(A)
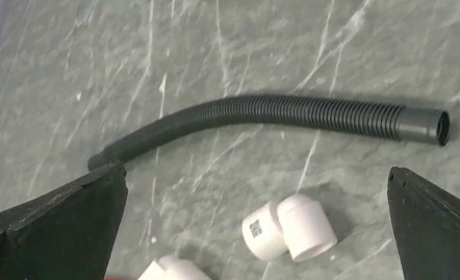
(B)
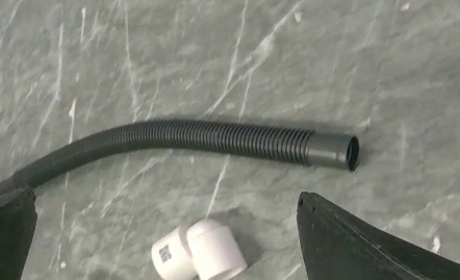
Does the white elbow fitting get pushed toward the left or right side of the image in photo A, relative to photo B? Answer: right
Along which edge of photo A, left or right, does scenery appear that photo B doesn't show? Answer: left
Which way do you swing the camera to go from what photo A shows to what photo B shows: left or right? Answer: right
